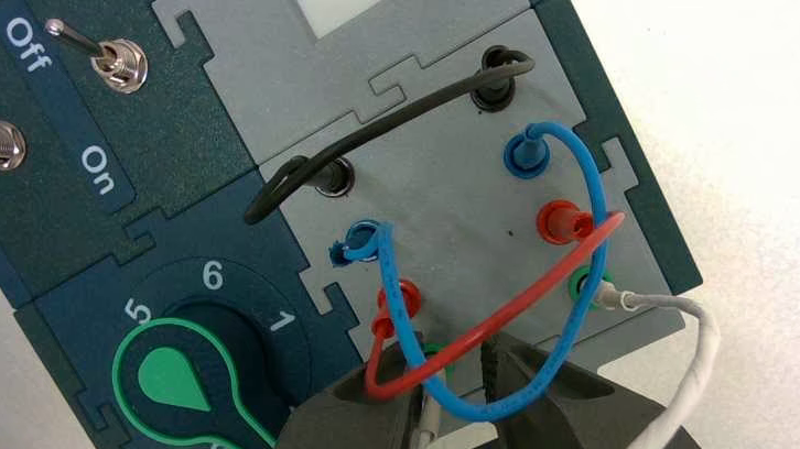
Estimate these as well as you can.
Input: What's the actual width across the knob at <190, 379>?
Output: 5.2 cm
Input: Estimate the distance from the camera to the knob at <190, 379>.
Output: 14.4 cm
